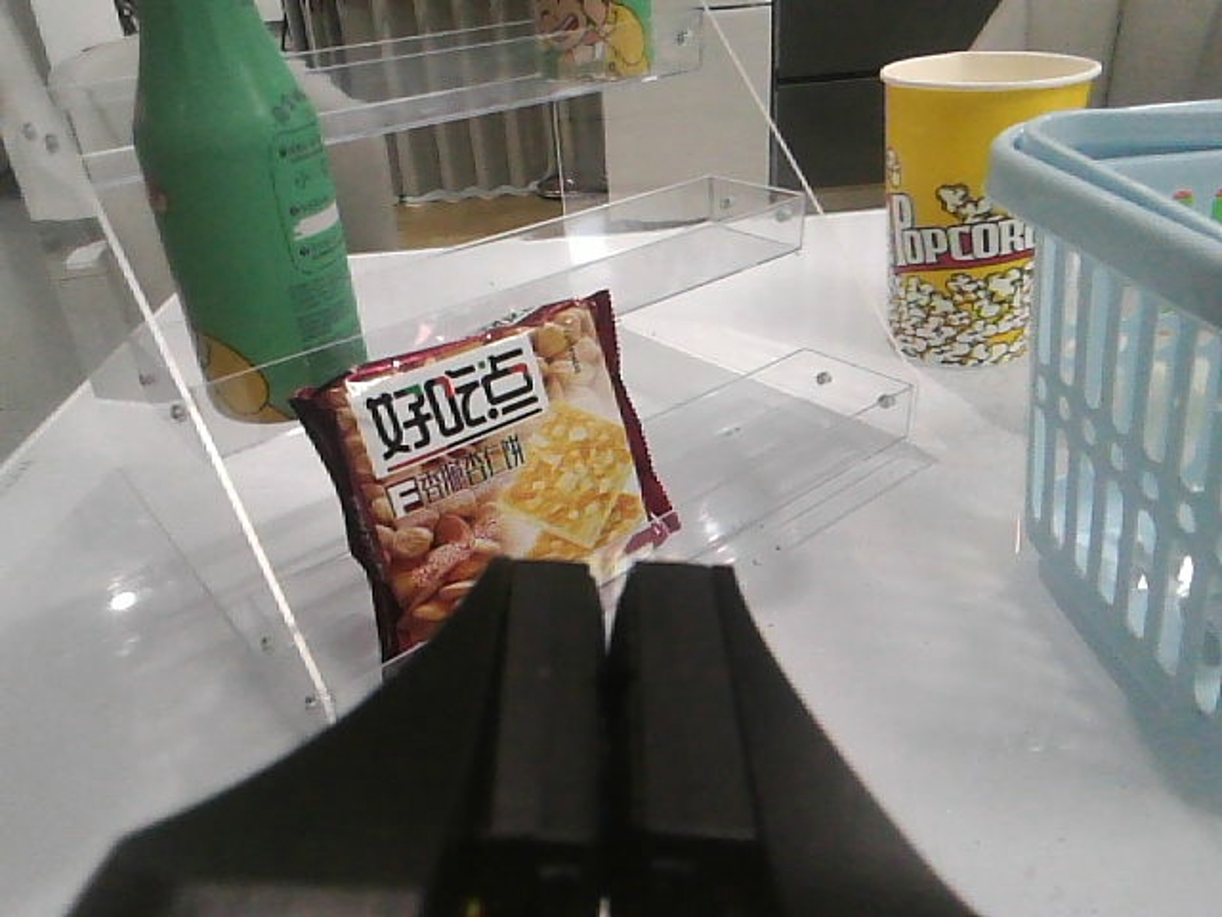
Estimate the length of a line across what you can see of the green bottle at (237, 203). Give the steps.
Actual span ≈ 6.5 cm
Edges: (156, 225), (334, 179)
Apparent span = √((334 - 156)² + (225 - 179)²) = 184 px
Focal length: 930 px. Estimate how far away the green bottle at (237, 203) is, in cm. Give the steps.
Depth = focal length × actual span / apparent span = 930 × 6.5 / 184 = 32.9 cm
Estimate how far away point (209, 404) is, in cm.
35.9
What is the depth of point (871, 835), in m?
0.072
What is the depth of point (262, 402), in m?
0.364
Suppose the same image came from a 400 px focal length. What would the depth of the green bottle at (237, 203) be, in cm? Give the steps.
Depth = focal length × actual span / apparent span = 400 × 6.5 / 184 = 14.1 cm
